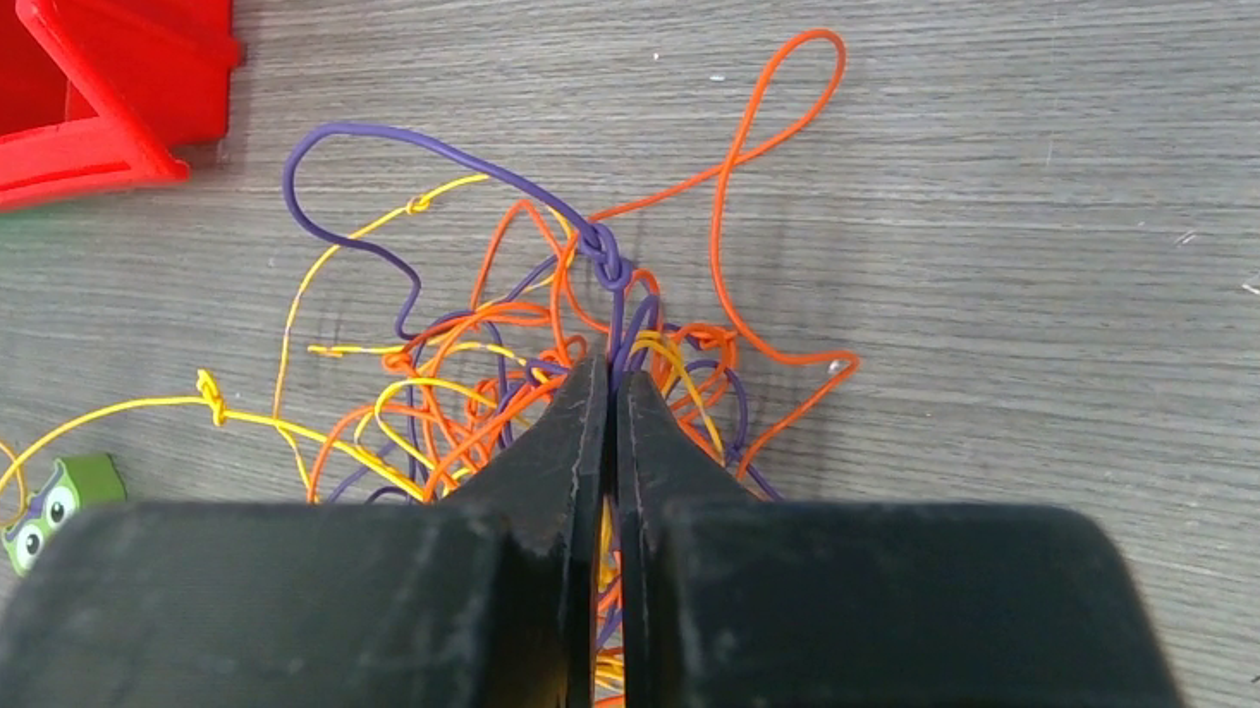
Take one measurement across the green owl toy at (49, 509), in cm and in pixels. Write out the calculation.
Real size ~ 5.1 cm
Edges: (5, 542), (113, 462)
Apparent size = sqrt((113 - 5)**2 + (542 - 462)**2) = 134 px
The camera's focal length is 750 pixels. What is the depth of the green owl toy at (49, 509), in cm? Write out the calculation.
Depth = focal length * real size / apparent size = 750 * 5.1 / 134 = 28.5 cm
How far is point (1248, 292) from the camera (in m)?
0.167
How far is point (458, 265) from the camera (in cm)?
24.9
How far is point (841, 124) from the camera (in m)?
0.206
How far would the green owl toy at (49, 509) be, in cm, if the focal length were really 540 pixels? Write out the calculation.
Depth = focal length * real size / apparent size = 540 * 5.1 / 134 = 20.6 cm
